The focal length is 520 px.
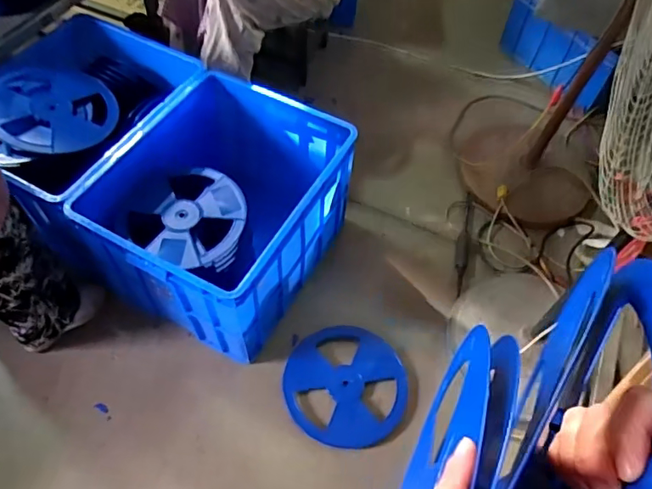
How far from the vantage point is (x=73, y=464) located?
48.76 inches

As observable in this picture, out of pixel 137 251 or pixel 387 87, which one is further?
pixel 387 87

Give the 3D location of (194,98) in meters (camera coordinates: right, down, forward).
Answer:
(-0.351, -0.392, 1.403)

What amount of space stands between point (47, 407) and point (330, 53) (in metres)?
1.509

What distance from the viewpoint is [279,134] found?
57.62 inches

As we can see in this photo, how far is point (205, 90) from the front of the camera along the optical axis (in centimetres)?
142.5

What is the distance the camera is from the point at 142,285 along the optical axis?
128.1 cm

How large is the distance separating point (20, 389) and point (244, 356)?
1.824 ft

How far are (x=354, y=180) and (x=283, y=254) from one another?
509 mm

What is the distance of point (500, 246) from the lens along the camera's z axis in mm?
1552

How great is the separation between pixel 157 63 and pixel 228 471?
108.4cm

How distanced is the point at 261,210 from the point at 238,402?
0.545 meters

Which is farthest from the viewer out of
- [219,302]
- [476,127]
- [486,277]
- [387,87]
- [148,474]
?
[387,87]

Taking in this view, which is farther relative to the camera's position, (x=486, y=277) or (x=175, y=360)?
(x=486, y=277)

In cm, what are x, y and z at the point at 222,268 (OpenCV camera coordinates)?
(-24.6, 5.8, 125.1)

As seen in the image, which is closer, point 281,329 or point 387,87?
point 281,329

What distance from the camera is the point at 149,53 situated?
144.2 centimetres

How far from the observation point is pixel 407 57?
198.2cm

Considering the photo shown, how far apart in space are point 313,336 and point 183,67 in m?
0.821

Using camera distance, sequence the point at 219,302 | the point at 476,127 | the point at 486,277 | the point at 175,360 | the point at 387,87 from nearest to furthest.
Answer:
the point at 219,302 → the point at 175,360 → the point at 486,277 → the point at 476,127 → the point at 387,87

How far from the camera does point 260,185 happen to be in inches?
60.05

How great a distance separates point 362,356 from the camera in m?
1.363

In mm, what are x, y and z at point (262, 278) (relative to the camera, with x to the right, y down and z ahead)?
(-140, 74, 1161)
